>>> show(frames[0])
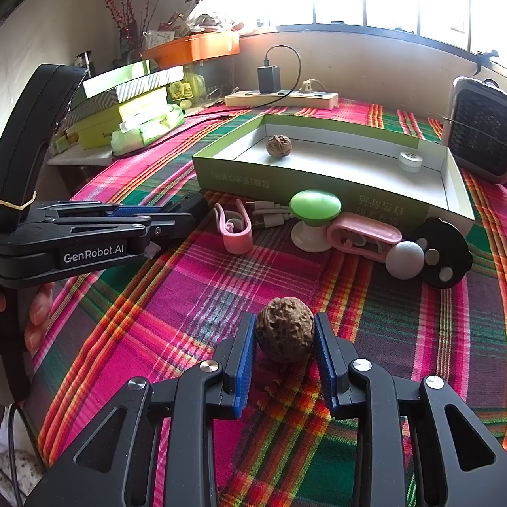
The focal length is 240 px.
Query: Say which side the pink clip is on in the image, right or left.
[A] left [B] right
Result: B
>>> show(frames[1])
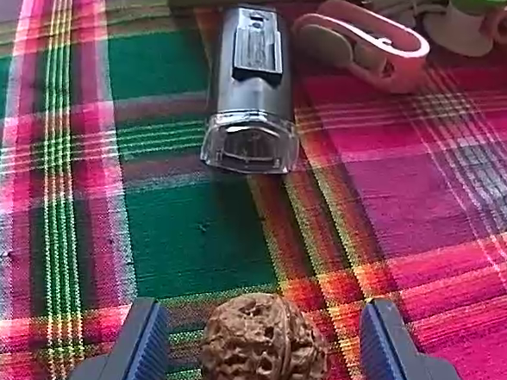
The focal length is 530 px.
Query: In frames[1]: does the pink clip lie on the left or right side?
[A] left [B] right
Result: B
